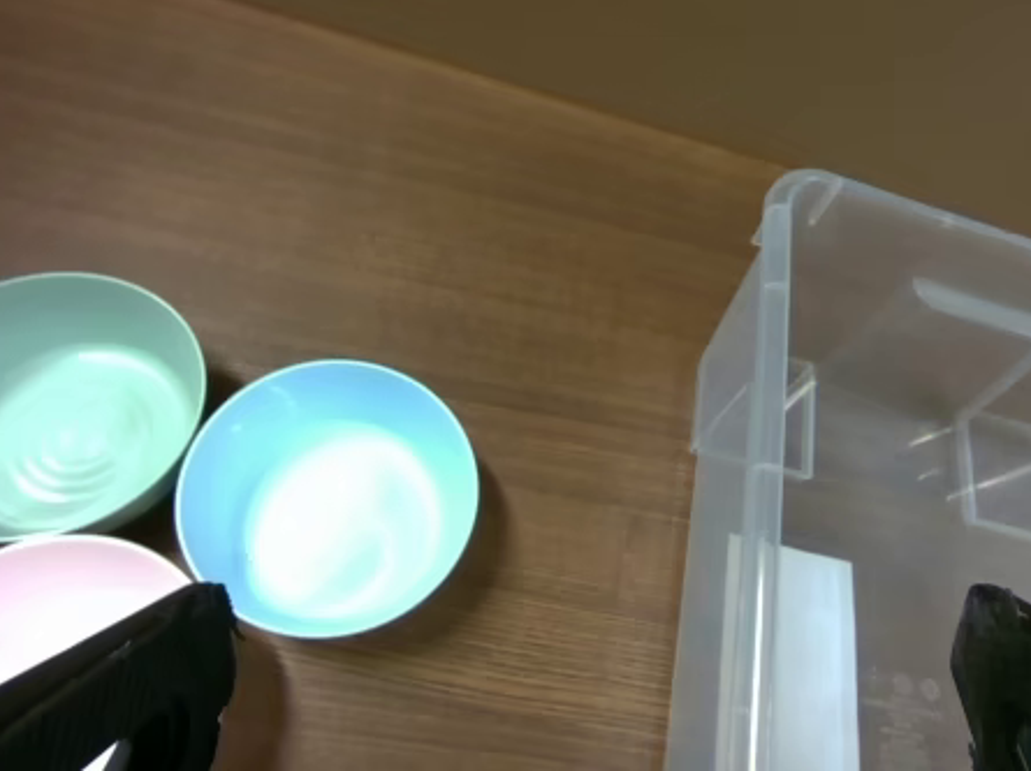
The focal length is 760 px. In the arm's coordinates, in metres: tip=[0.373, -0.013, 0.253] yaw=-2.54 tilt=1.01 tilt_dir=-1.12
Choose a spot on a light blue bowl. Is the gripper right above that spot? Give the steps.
Light blue bowl: at (327, 492)
Spot straight below the gripper: (449, 743)
Gap right in the picture: about -0.068 m
Gap up in the picture: about 0.105 m
Picture right, in the arm's axes = (cos(yaw), sin(yaw)) = (cos(-2.54), sin(-2.54)) = (-0.824, -0.566)
Picture up, in the arm's axes = (-sin(yaw), cos(yaw)) = (0.566, -0.824)
Move = gap right * picture right + gap up * picture up = -0.068 * (-0.824, -0.566) + 0.105 * (0.566, -0.824) = (0.115, -0.048) m
Goal = tip + move = (0.373, -0.013) + (0.115, -0.048) = (0.488, -0.061) m
Length of the move = sqrt(0.115^2 + (-0.048)^2) = 0.125 m
Lined up (within 0.02 m)? 0.125 >= 0.02, so no
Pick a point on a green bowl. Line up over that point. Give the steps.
Green bowl: at (28, 415)
Spot straight below the gripper: (449, 743)
Gap right in the picture: about -0.205 m
Gap up in the picture: about 0.129 m
Picture right, in the arm's axes = (cos(yaw), sin(yaw)) = (cos(-2.54), sin(-2.54)) = (-0.824, -0.566)
Picture up, in the arm's axes = (-sin(yaw), cos(yaw)) = (0.566, -0.824)
Move = gap right * picture right + gap up * picture up = -0.205 * (-0.824, -0.566) + 0.129 * (0.566, -0.824) = (0.242, 0.010) m
Goal = tip + move = (0.373, -0.013) + (0.242, 0.010) = (0.615, -0.003) m
Length of the move = sqrt(0.242^2 + 0.010^2) = 0.242 m
Already lined up (within 0.02 m)? 0.242 >= 0.02, so no
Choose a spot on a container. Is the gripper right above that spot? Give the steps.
Container: at (997, 413)
Spot straight below the gripper: (449, 743)
Gap right in the picture: about 0.310 m
Gap up in the picture: about 0.184 m
Picture right, in the arm's axes = (cos(yaw), sin(yaw)) = (cos(-2.54), sin(-2.54)) = (-0.824, -0.566)
Picture up, in the arm's axes = (-sin(yaw), cos(yaw)) = (0.566, -0.824)
Move = gap right * picture right + gap up * picture up = 0.310 * (-0.824, -0.566) + 0.184 * (0.566, -0.824) = (-0.151, -0.327) m
Goal = tip + move = (0.373, -0.013) + (-0.151, -0.327) = (0.222, -0.340) m
Length of the move = sqrt((-0.151)^2 + (-0.327)^2) = 0.360 m
Lined up (within 0.02 m)? 0.360 >= 0.02, so no
